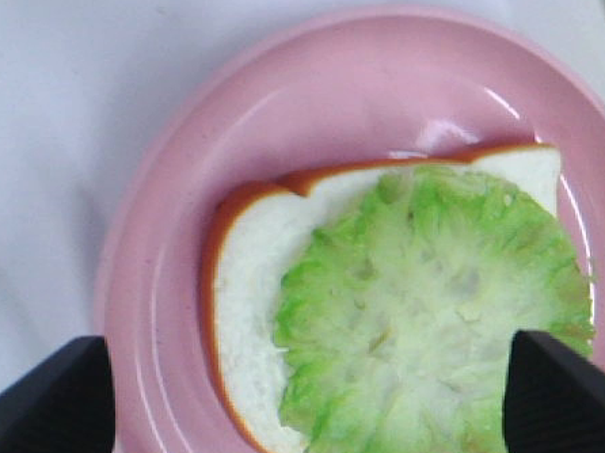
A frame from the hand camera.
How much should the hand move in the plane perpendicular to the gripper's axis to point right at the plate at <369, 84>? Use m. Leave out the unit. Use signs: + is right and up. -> 0.025, 0.027
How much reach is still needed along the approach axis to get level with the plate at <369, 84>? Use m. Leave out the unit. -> 0.140
